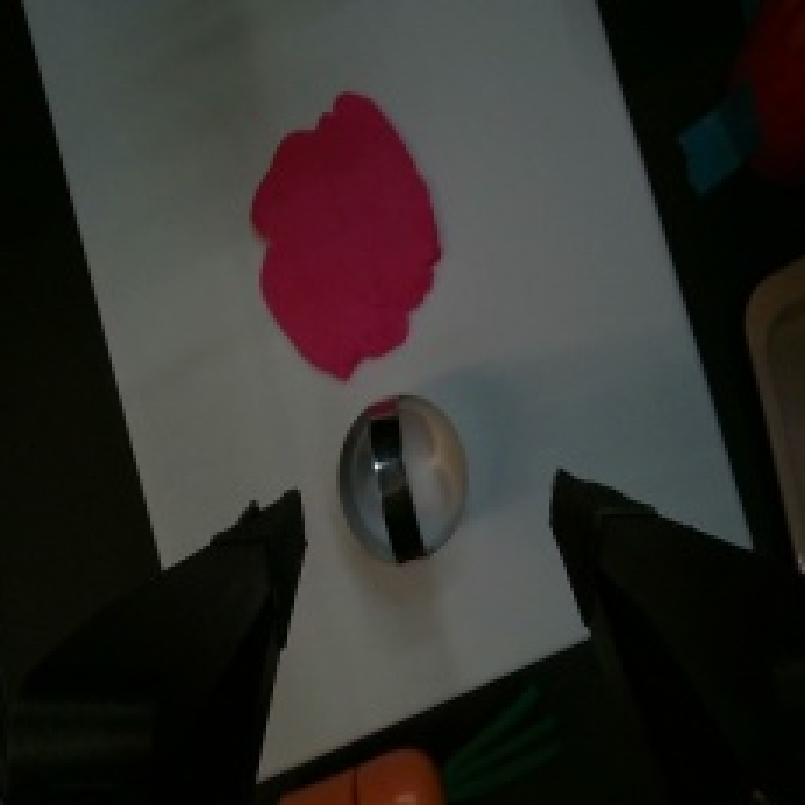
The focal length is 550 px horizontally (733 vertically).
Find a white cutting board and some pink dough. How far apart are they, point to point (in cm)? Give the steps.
White cutting board: at (554, 330), depth: about 25.6 cm
Pink dough: at (344, 211), depth: about 26.1 cm
Gap in the image plane: about 10.8 cm
Depth gap = 26.1 - 25.6 = 0.5 cm
Total distance = sqrt(gap in the image plane^2 + depth gap^2) = sqrt(10.8^2 + 0.5^2) = 10.8 cm
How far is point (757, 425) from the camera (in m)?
0.250
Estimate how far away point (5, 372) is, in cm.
26.8
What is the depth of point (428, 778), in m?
0.237
